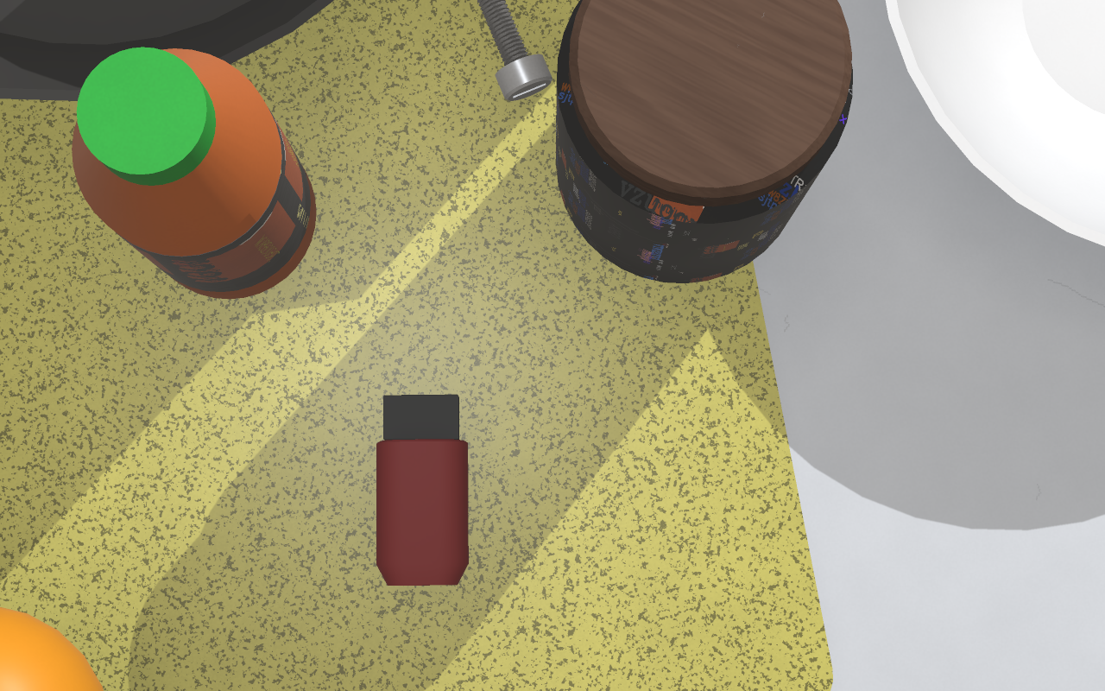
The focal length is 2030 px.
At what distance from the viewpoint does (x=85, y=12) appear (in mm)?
601

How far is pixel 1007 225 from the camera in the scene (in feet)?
1.963

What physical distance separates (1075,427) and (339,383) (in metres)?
0.214

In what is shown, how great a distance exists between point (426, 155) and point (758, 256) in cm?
10.2

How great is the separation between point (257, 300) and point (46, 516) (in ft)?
0.286

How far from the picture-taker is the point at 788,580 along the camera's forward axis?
23.04 inches

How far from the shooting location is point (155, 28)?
0.600m

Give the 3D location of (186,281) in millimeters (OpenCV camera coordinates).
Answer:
(-102, -18, 566)

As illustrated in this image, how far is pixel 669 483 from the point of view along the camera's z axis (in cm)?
58.9

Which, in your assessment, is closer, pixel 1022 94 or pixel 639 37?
pixel 639 37

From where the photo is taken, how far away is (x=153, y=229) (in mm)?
499

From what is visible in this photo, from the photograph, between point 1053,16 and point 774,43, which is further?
point 1053,16

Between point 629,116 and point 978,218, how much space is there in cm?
16.4

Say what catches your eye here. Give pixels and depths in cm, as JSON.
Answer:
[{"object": "jar", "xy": [696, 126], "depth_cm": 47.5}, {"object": "plug", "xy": [421, 491], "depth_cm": 57.3}]

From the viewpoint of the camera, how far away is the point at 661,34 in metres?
0.478

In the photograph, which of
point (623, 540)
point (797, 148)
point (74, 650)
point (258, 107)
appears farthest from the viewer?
point (623, 540)

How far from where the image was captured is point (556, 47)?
1.981 feet

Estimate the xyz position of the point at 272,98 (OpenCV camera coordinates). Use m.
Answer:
(-0.083, -0.073, 0.602)
